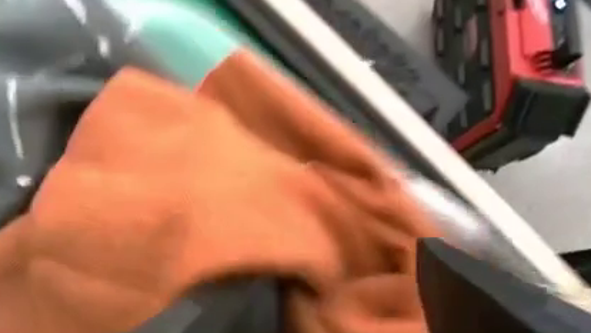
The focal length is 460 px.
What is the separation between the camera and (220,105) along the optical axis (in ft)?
0.394

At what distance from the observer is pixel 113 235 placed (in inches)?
3.63

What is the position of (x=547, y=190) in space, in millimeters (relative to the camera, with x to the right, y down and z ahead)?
(672, 64, 1203)

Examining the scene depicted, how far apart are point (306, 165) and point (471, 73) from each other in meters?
1.025

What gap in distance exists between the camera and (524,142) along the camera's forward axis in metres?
0.938

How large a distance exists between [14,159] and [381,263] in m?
0.092

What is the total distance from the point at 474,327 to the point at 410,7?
1340 millimetres

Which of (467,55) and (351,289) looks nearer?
(351,289)

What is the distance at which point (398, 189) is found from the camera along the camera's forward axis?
0.374 feet

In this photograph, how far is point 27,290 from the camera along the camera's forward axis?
98 mm

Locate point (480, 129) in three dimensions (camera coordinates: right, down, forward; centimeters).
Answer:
(39.5, -7.9, 97.2)

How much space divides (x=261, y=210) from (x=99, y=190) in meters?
0.034

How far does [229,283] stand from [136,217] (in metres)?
0.027

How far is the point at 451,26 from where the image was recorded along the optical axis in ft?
3.819

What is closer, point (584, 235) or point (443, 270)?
point (443, 270)

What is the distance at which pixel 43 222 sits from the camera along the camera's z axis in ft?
0.311

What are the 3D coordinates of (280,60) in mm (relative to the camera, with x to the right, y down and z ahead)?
(-10, -71, 315)

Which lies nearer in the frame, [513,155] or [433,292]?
[433,292]

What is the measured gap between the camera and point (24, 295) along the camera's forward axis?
9.8cm

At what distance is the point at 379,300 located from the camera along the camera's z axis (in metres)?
0.105

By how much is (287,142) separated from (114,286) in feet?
0.172
